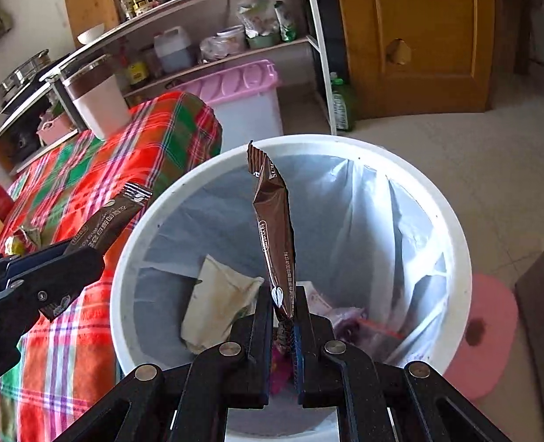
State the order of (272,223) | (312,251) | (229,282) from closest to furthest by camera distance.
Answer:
(272,223), (229,282), (312,251)

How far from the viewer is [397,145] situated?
3.226 ft

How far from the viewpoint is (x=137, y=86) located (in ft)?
3.582

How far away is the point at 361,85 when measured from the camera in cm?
101.3

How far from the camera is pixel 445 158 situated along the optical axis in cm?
88.2

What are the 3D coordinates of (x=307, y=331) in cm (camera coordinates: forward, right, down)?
(8.5, 1.2, 3.7)

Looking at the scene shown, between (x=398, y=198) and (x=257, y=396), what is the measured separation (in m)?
0.177

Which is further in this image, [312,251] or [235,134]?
[235,134]

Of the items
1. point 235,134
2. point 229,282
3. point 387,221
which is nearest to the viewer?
point 387,221

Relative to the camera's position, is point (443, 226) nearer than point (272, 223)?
No

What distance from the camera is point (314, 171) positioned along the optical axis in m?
0.238

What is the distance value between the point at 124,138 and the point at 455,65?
131.4 cm

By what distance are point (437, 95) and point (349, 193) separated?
1189 mm

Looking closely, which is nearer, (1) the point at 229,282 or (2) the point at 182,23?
(1) the point at 229,282

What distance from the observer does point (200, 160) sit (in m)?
0.415

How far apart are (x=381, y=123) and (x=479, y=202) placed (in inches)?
22.40

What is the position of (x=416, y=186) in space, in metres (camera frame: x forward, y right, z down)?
(0.171, 0.102, -0.025)

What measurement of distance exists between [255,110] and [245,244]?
2.474 feet

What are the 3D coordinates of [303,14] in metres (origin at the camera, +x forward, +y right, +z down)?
(0.982, 0.141, -0.955)

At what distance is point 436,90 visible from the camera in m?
0.982

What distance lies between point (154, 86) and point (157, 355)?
4.399 ft

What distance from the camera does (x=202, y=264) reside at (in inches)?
9.81

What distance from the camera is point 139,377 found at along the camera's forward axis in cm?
6.1
